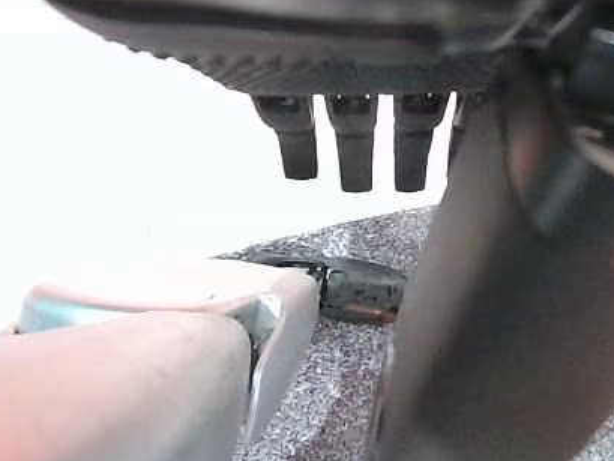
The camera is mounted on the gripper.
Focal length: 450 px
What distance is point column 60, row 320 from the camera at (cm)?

19.7cm

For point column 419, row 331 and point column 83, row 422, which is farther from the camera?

point column 83, row 422

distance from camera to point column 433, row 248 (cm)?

7.4cm

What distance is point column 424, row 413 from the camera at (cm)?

7.8cm

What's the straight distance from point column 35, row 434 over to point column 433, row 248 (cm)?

8.5cm

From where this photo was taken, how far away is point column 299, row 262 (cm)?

51.9cm

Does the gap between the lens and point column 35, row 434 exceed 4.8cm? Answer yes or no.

yes

